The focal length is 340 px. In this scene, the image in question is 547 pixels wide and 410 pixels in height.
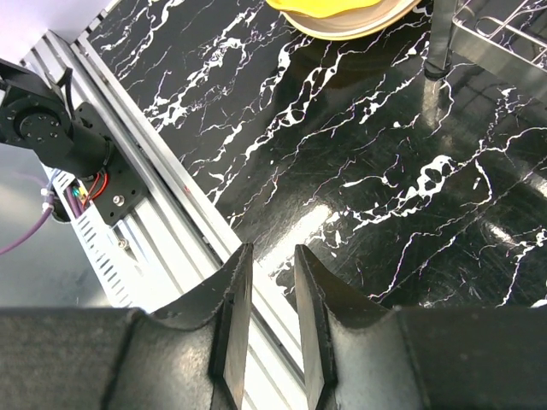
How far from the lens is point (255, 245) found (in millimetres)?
350

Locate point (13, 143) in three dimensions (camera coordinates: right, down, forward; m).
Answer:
(-0.268, -0.066, 0.336)

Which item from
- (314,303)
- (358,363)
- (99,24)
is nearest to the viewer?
(358,363)

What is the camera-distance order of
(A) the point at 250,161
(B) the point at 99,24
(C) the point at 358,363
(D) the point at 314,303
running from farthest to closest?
(B) the point at 99,24
(A) the point at 250,161
(D) the point at 314,303
(C) the point at 358,363

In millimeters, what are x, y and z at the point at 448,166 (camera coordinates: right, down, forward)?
(156, -38, 303)

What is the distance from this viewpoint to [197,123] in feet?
1.362

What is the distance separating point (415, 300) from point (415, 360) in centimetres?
28.5

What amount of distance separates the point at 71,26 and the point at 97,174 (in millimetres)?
350

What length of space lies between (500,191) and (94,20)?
653mm

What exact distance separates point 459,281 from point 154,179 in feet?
1.156

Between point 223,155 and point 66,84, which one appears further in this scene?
point 66,84

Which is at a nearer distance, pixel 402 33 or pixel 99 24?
pixel 402 33

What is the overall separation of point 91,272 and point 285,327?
0.862 ft

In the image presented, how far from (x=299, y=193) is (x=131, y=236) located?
0.712 feet

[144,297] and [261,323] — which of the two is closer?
[261,323]

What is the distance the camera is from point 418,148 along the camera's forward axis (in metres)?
0.316

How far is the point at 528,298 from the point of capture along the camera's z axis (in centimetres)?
26.0

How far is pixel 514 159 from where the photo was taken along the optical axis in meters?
0.286

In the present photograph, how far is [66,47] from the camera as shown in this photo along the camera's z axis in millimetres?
568

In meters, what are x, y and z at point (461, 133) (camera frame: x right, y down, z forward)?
(0.170, -0.069, 0.306)

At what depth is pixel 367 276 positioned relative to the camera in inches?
12.01

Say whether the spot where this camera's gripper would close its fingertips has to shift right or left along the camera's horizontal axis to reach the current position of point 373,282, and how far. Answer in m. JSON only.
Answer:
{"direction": "right", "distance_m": 0.089}

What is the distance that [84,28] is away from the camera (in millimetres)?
579

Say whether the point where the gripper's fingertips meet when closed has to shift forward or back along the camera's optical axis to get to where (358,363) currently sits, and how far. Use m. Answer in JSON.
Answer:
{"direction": "back", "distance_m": 0.100}

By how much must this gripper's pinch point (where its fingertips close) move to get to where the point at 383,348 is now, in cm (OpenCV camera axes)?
(1.4, -0.3, -11.1)

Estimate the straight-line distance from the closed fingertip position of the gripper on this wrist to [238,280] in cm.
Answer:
5.0

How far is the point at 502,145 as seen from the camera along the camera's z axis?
0.292 metres
